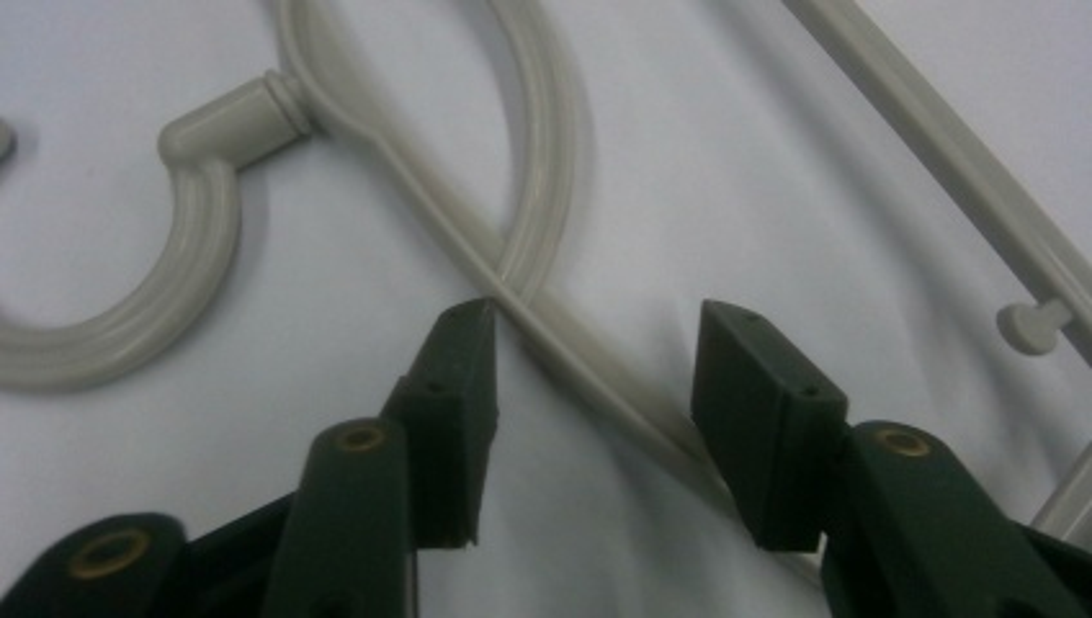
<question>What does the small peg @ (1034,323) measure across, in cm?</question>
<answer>1.3 centimetres.</answer>
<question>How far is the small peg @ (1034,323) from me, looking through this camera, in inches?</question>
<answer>4.5 inches.</answer>
